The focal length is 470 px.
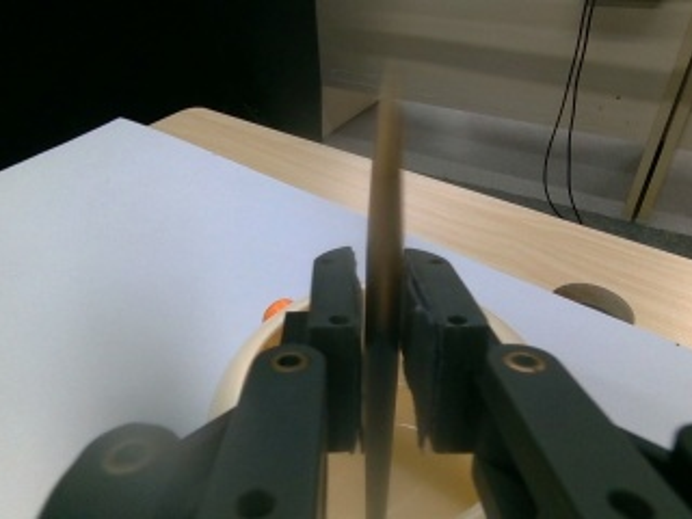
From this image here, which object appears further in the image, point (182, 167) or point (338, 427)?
point (182, 167)

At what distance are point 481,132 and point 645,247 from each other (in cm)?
131.6

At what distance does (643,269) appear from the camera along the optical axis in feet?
1.060

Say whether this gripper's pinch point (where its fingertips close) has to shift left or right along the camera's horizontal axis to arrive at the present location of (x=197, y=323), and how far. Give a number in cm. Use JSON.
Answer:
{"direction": "left", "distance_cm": 9.9}

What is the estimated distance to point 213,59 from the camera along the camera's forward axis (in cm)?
103.6

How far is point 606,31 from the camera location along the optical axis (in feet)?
3.712

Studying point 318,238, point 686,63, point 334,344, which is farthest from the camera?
point 686,63

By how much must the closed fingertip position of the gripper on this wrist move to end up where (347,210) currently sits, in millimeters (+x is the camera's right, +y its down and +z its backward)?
(-6, -45, -258)

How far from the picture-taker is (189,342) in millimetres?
280

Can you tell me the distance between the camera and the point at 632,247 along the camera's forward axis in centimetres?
34.1

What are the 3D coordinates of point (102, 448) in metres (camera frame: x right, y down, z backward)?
(-0.029, 0.022, -0.055)

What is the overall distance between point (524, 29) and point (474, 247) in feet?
3.680

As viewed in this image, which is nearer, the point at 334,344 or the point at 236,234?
the point at 334,344

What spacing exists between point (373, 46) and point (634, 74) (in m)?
0.759

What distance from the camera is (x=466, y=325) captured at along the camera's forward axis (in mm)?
73

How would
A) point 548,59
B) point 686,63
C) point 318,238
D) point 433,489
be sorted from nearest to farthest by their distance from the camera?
point 433,489, point 318,238, point 686,63, point 548,59

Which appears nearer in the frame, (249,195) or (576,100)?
(249,195)

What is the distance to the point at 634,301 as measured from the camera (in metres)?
0.302

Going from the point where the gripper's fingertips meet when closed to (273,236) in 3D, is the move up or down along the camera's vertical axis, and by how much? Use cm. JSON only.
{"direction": "up", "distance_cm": 2.3}

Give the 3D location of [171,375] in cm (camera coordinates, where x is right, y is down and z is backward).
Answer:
(-9.8, 6.5, -26.3)

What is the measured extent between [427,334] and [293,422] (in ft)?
0.099

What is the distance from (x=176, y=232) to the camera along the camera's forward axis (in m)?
0.368

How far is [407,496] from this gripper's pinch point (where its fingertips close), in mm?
130

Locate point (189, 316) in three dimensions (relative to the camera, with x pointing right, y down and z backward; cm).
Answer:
(-10.0, 3.7, -29.7)

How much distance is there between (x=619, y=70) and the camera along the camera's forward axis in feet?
3.829

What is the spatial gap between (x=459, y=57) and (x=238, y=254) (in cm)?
126.0

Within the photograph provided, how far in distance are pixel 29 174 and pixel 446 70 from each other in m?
1.241
